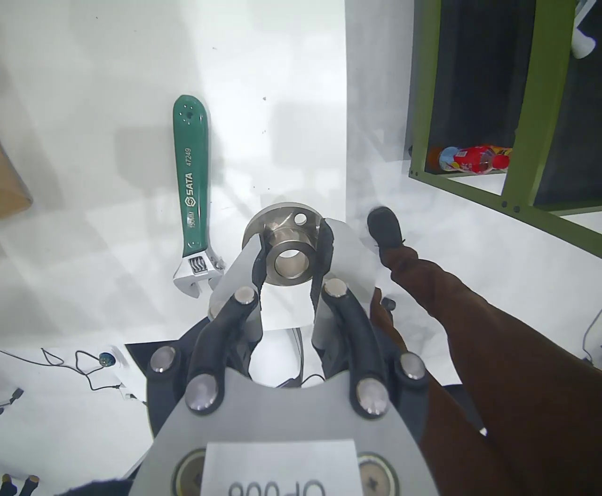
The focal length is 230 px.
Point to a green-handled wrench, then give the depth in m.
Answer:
(190,188), 0.162 m

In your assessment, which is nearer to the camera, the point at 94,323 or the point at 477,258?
the point at 94,323

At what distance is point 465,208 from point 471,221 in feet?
0.240

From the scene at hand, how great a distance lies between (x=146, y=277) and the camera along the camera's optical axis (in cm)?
20.2

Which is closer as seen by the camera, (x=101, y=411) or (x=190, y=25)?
(x=190, y=25)

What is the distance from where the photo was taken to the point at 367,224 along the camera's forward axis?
863 mm

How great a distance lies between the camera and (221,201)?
0.566ft

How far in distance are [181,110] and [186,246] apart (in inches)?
3.92

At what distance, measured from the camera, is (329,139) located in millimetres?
156

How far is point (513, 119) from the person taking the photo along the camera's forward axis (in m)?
0.581

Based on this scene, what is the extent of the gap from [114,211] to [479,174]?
0.700m

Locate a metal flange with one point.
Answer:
(287, 256)

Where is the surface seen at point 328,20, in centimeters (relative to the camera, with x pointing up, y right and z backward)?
(12.9, 2.1, -12.4)

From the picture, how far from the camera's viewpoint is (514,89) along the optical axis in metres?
0.547

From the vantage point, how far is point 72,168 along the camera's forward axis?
15.6cm

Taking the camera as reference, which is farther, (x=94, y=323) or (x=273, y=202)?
(x=94, y=323)

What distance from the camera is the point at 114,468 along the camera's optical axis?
165.2 cm

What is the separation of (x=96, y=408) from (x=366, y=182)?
1.997 metres

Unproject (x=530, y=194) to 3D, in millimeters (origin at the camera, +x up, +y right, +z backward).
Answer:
(76, 393, -341)

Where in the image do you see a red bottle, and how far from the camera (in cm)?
(472,157), 50.9 cm
